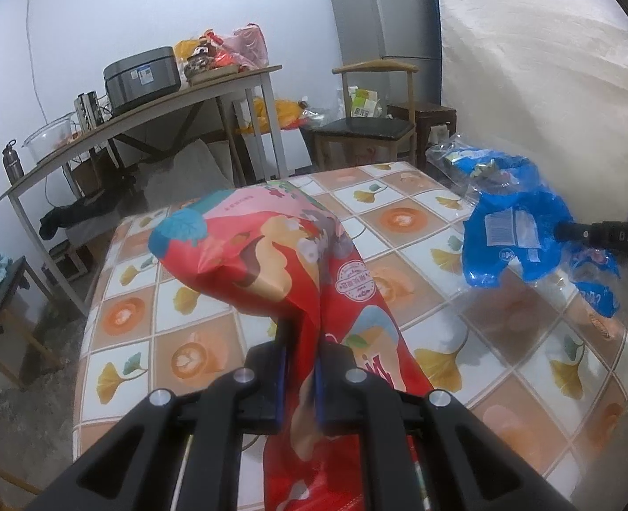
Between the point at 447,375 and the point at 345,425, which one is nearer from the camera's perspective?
the point at 345,425

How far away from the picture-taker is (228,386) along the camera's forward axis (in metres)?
0.069

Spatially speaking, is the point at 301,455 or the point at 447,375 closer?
the point at 301,455

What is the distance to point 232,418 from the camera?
0.058 metres

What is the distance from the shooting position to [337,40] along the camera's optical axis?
1753mm

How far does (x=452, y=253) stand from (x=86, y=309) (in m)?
1.452

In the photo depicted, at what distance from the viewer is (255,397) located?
70mm

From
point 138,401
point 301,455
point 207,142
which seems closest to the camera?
point 301,455

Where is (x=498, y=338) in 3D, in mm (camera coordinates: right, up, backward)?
(172, -75, -201)

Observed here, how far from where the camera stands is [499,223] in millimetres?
159

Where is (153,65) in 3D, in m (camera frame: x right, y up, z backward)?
(-0.514, 0.627, -0.614)

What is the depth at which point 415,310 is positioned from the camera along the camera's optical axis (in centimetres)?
24.6

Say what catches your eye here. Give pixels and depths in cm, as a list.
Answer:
- grey cooker (143, 78): 61.2 cm
- wooden chair (370, 122): 117.6 cm
- side table (200, 94): 68.9 cm
- blue bag (516, 233): 15.8 cm
- tiled bench (498, 396): 15.9 cm
- red bag (282, 259): 9.6 cm

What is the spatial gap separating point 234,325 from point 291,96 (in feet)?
7.150

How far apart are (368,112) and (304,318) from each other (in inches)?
76.27

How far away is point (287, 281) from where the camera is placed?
0.298ft

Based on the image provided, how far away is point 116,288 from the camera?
12.77 inches

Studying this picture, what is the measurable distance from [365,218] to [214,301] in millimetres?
234
